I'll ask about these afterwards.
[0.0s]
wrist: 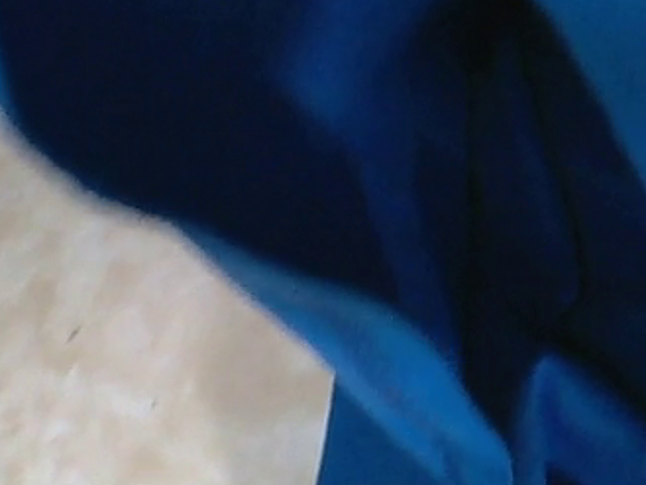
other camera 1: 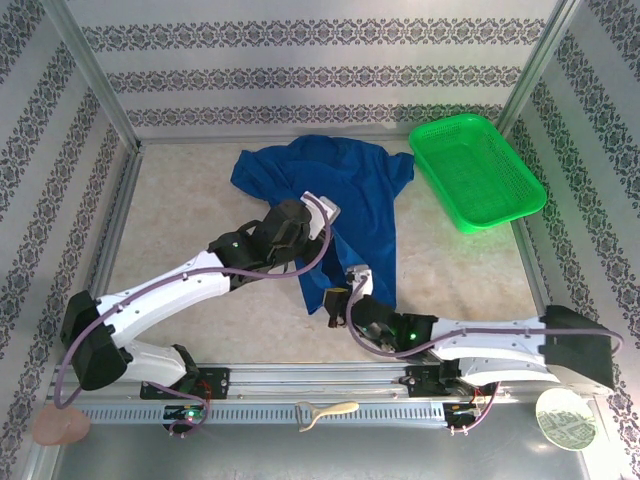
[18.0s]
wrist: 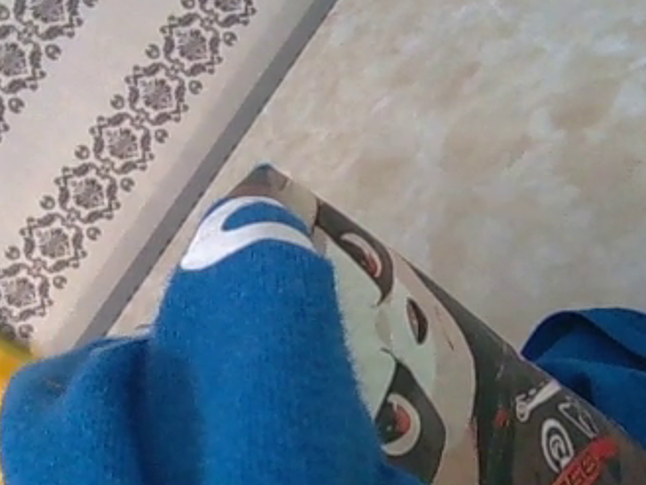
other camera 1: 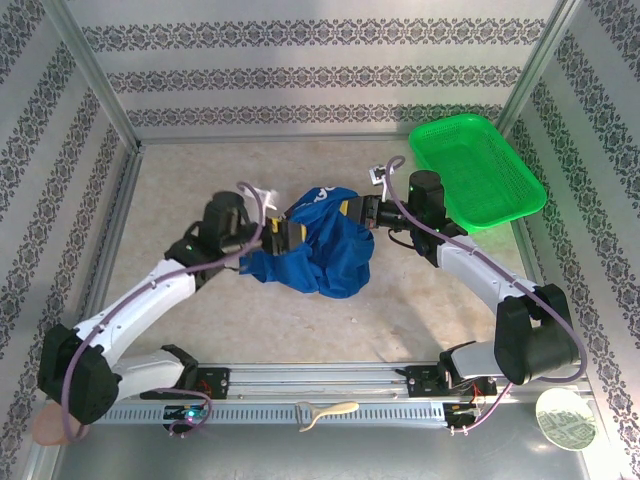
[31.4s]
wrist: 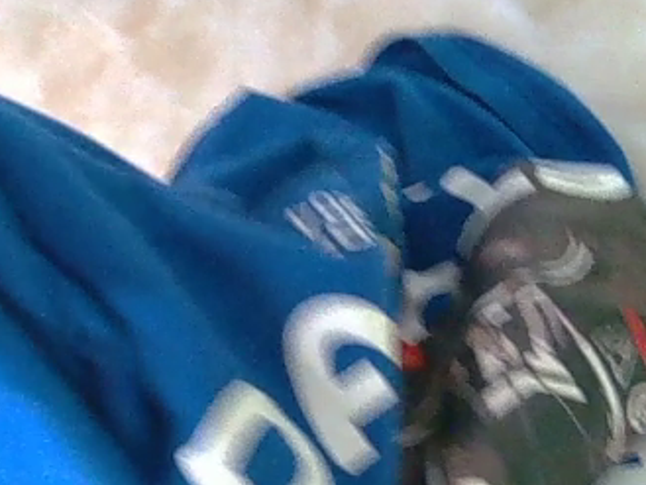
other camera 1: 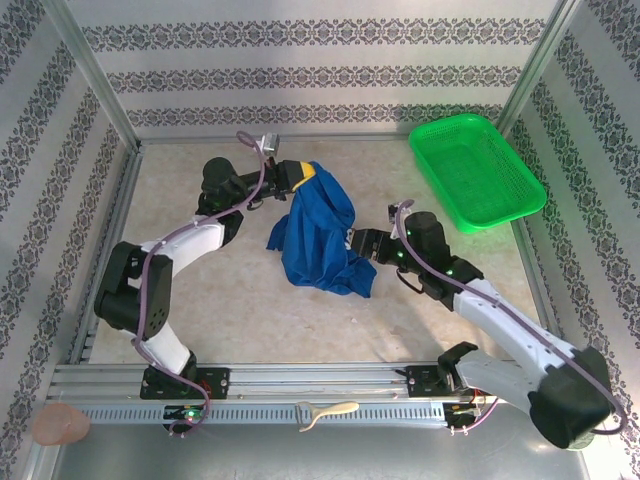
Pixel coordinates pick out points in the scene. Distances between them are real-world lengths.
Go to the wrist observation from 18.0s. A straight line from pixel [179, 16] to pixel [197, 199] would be 17.9 cm long.
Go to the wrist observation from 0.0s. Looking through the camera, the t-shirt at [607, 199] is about 21.5 cm away.
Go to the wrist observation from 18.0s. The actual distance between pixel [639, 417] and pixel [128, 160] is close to 57.6 cm.
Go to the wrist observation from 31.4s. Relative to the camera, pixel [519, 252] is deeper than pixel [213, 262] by 5.5 cm.
